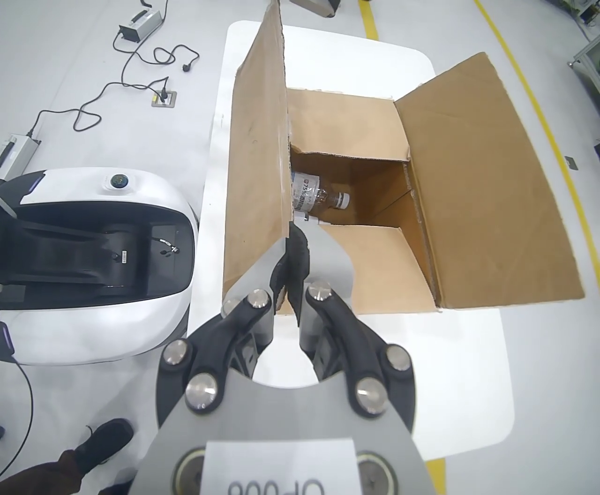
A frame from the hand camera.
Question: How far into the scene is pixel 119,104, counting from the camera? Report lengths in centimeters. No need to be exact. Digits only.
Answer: 107

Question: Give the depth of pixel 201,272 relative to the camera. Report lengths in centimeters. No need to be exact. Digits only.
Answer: 38

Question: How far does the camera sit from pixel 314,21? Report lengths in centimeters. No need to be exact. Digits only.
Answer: 151

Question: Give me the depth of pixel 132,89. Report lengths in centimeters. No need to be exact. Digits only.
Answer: 111

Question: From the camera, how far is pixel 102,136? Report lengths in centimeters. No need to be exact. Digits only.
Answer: 101

